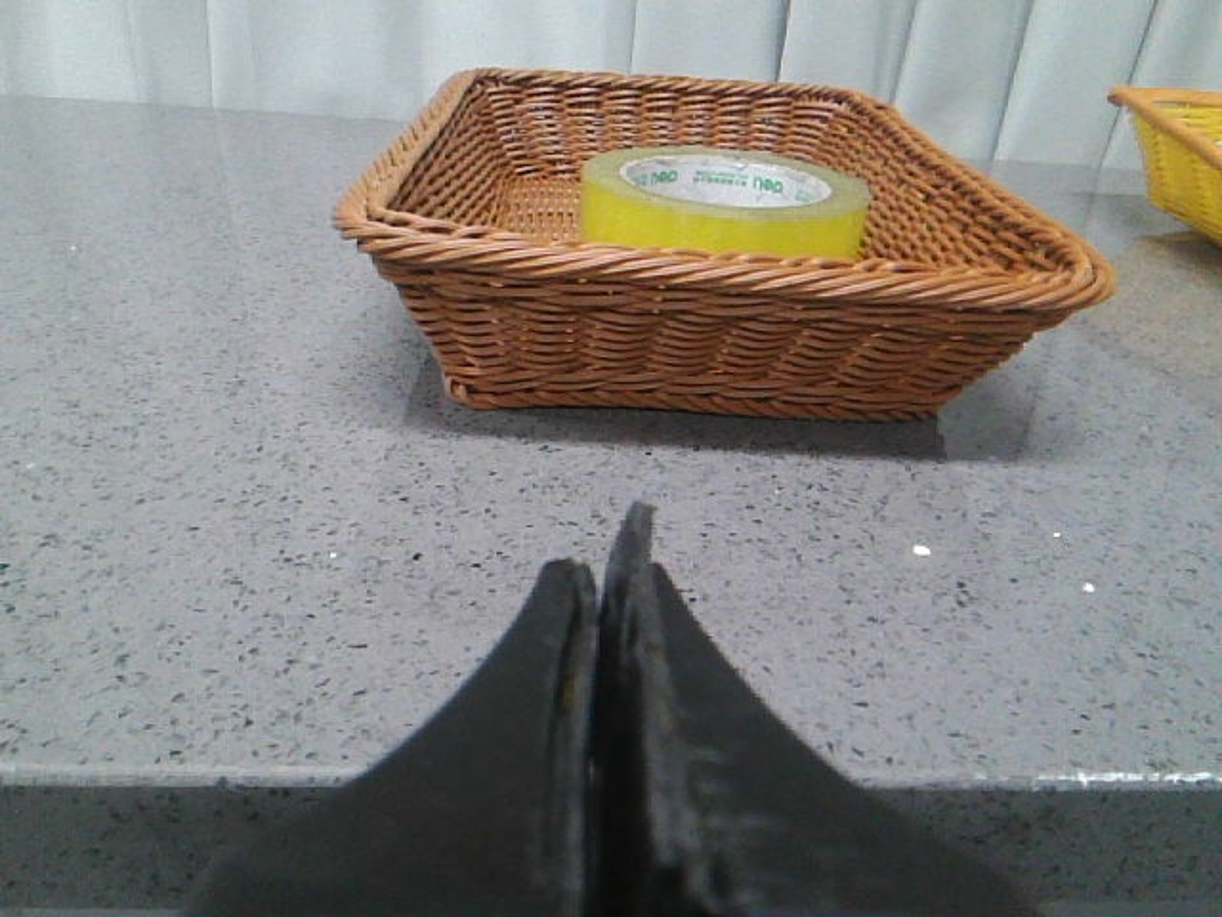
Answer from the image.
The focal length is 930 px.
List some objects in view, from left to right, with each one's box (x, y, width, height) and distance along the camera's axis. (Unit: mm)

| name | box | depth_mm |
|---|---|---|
| brown wicker basket | [336, 69, 777, 349] | 423 |
| yellow tape roll | [580, 147, 291, 111] | 403 |
| yellow basket | [1109, 86, 113, 159] | 533 |

